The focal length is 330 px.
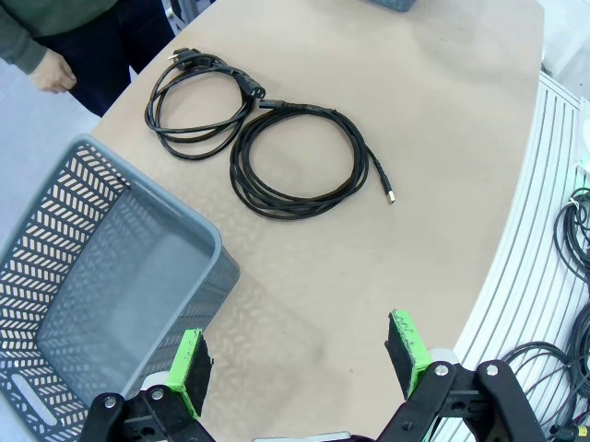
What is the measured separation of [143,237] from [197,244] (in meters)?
0.077

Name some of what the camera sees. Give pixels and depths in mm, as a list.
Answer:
- floor [562, 314]: 471 mm

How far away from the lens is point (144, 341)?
359 mm

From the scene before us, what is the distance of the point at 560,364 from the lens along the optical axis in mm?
444

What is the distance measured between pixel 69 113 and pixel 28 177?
15.94 inches

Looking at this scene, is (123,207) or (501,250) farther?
(501,250)

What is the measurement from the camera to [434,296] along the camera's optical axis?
1.184 feet

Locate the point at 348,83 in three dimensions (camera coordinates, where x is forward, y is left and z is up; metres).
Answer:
(0.445, -0.076, 0.204)

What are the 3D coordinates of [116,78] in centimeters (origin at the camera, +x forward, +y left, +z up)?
(71.9, 46.0, 38.0)

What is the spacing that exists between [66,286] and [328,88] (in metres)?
0.461

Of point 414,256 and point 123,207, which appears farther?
point 123,207

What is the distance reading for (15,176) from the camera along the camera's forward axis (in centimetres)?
133.9

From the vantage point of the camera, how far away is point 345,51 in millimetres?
463

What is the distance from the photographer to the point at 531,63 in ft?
1.491

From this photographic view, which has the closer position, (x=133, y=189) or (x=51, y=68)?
(x=133, y=189)

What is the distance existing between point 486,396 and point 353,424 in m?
0.303

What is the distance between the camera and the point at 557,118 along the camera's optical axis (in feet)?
1.892

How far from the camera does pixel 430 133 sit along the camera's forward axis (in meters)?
0.418
